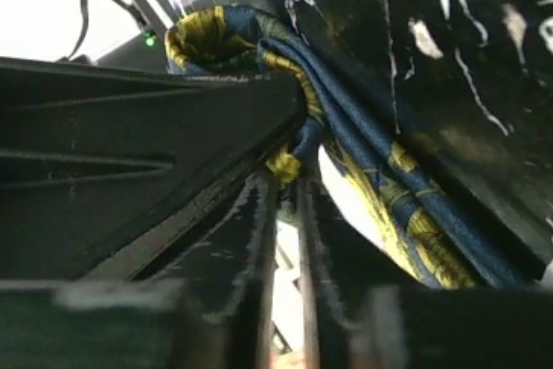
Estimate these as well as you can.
Distance from the jaw tips to the fabric seen at (x=221, y=40) along the approach axis?
4.4 cm.
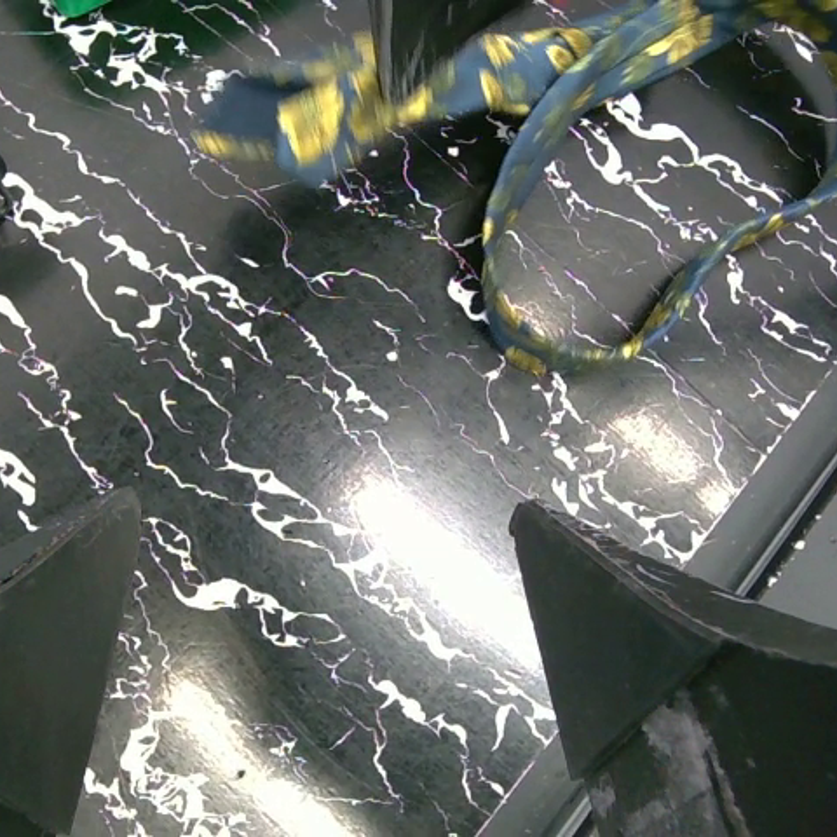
Distance from the jaw tips to the fabric seen at (x=311, y=114) along the approach axis?
21.4 cm.
